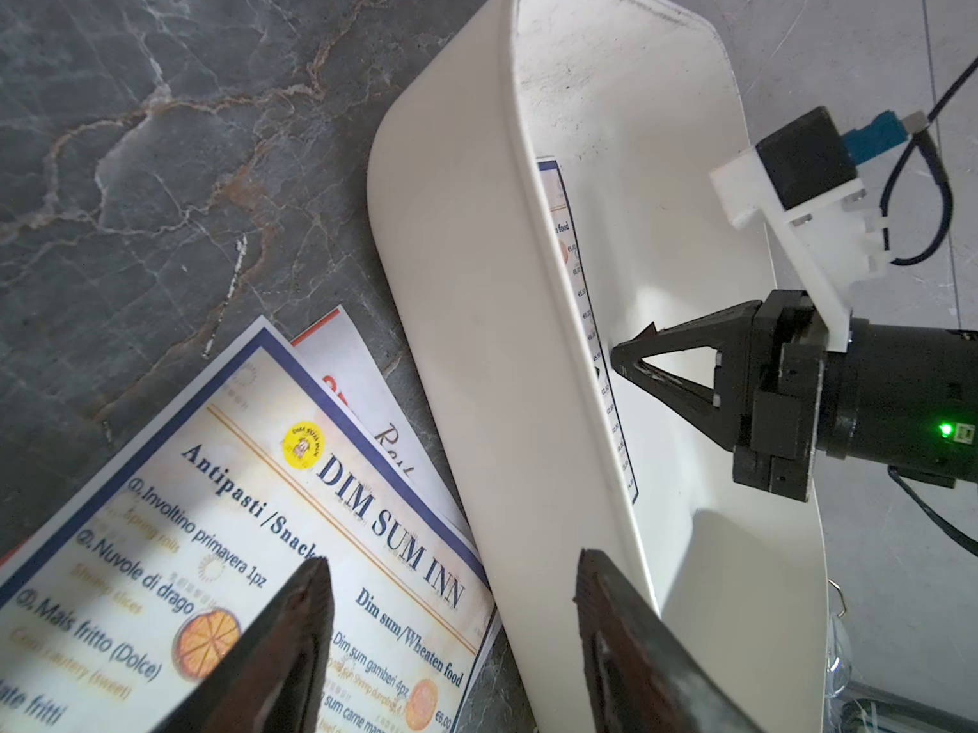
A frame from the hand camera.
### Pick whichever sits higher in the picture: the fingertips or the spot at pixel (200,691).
The fingertips.

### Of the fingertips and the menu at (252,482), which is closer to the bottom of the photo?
The fingertips.

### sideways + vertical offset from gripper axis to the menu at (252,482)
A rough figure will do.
Left: 55 millimetres, up: 2 millimetres.

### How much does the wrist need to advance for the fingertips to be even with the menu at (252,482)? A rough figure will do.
Roughly 26 millimetres.

